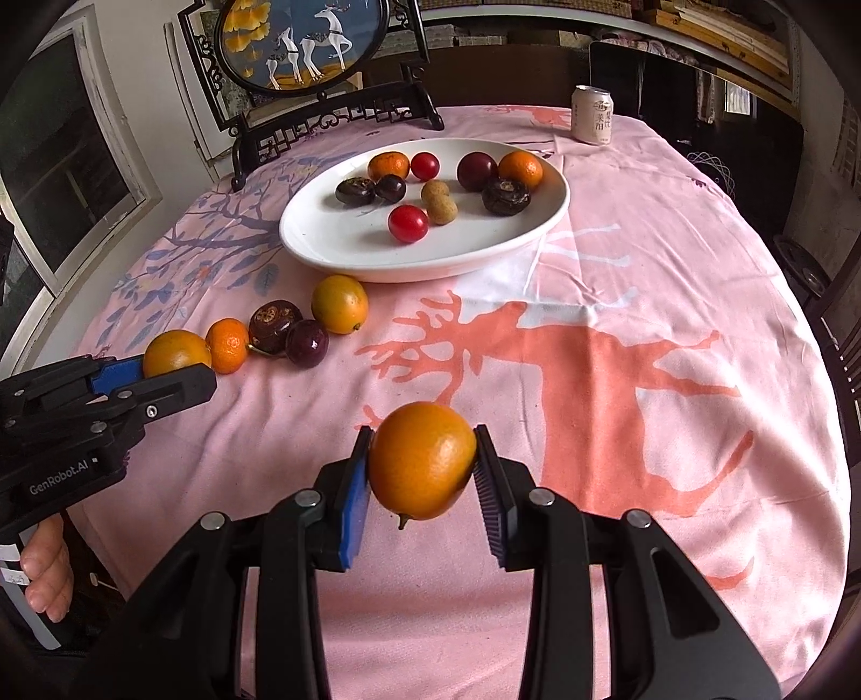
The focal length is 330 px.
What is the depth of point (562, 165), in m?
0.32
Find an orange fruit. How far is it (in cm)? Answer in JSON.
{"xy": [423, 448], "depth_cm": 9.7}
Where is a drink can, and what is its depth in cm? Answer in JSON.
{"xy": [590, 103], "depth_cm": 32.9}
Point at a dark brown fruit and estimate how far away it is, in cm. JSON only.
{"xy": [506, 197], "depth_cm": 24.7}
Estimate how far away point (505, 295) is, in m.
0.21
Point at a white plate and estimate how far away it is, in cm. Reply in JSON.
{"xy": [333, 237], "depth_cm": 27.8}
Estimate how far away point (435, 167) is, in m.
0.31
